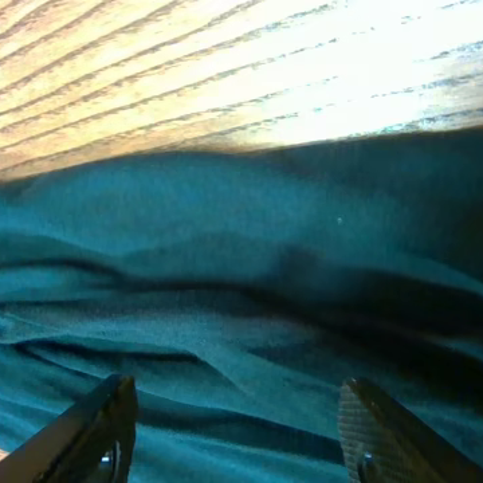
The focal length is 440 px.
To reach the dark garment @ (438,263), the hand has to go right.
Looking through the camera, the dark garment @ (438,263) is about 0.126 m away.
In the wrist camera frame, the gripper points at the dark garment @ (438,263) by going up.
